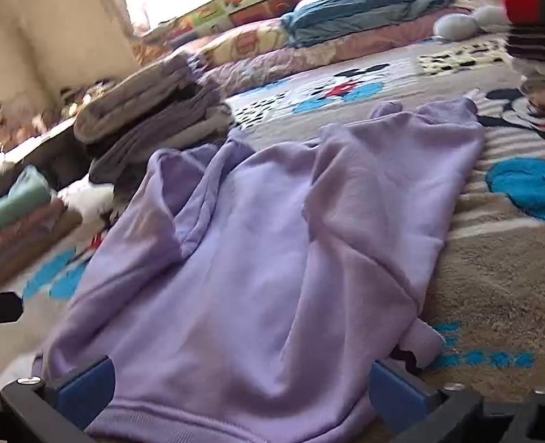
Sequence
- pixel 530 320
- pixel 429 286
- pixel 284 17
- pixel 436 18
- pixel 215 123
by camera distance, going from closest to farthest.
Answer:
1. pixel 530 320
2. pixel 429 286
3. pixel 215 123
4. pixel 436 18
5. pixel 284 17

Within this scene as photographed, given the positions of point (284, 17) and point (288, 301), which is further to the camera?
point (284, 17)

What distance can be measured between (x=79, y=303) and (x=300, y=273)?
180 millimetres

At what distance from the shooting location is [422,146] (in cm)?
37.1

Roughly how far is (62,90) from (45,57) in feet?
0.837

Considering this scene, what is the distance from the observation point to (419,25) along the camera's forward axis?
112.7 cm

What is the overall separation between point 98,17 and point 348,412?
2.339 meters

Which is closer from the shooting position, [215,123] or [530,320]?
[530,320]

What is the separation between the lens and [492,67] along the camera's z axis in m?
0.589

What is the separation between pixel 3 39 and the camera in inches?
78.23

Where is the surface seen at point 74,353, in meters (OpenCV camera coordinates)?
(-0.149, 0.098, 0.277)

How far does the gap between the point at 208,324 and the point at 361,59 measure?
3.526 ft

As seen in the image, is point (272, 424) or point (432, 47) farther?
point (432, 47)

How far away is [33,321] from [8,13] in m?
2.584

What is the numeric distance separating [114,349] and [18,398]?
22.2 cm

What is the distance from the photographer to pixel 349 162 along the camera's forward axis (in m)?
0.274

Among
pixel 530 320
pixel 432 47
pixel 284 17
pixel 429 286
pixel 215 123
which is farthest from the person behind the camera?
pixel 284 17

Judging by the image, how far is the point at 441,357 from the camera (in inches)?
7.26

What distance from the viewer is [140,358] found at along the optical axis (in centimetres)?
26.1

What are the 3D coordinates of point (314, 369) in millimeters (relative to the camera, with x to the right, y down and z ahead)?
(22, 75, 202)

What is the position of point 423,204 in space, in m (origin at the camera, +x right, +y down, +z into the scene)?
(0.109, -0.014, 0.286)

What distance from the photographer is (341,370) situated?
19.3cm

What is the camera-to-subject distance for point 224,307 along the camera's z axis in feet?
0.874
